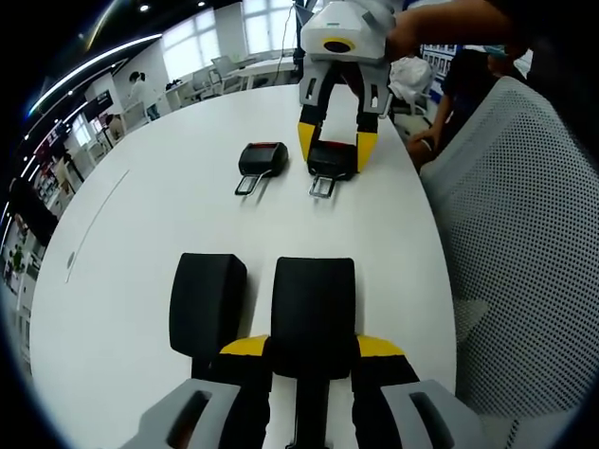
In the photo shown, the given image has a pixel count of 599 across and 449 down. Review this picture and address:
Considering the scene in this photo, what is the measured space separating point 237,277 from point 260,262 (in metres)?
0.028

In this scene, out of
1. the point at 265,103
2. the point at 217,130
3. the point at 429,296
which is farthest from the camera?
the point at 265,103

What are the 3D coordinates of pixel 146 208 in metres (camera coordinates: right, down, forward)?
(-0.215, -0.027, 0.223)

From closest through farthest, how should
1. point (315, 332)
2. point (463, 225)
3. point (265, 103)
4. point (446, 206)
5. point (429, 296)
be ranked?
point (315, 332)
point (429, 296)
point (463, 225)
point (446, 206)
point (265, 103)

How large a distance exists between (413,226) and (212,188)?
0.225 m

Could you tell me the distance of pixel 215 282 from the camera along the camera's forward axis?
0.122 m

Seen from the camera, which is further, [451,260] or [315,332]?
[451,260]

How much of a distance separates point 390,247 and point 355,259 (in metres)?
0.034

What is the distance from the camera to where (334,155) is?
211 mm

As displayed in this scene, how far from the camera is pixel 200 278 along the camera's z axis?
123 millimetres

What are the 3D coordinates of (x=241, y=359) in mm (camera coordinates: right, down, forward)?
(-27, 60, 74)

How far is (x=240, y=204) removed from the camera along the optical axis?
8.05 inches

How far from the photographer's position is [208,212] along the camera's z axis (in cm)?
20.2

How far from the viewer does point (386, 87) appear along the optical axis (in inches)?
6.41

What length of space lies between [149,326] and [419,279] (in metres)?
0.242

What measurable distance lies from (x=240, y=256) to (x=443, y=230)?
0.220 m

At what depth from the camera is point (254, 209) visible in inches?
7.77

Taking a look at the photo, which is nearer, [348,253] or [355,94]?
[348,253]

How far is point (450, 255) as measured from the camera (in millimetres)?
173

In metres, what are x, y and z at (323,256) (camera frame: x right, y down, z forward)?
(0.020, 0.026, 0.161)

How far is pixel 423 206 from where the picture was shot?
18.6 centimetres

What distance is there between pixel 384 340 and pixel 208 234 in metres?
0.174
